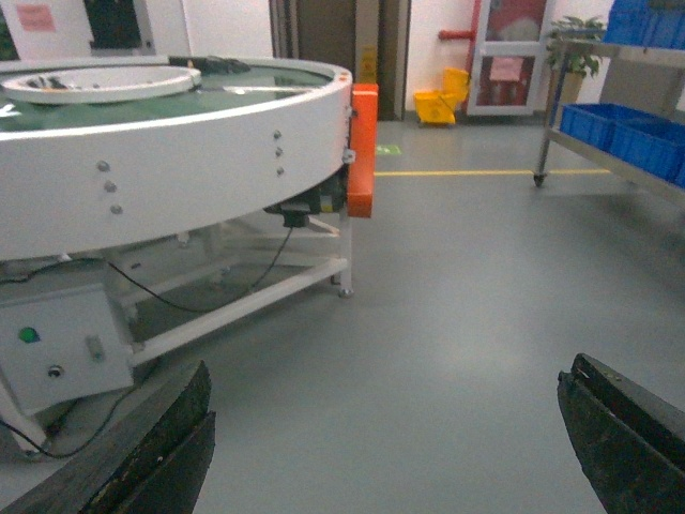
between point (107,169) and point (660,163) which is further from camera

point (660,163)

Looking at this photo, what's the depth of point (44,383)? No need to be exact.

108 centimetres

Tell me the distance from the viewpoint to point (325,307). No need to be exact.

176 centimetres

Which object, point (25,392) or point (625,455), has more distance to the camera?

point (25,392)

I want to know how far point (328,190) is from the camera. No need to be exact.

144 centimetres

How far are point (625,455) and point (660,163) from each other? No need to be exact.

237 centimetres

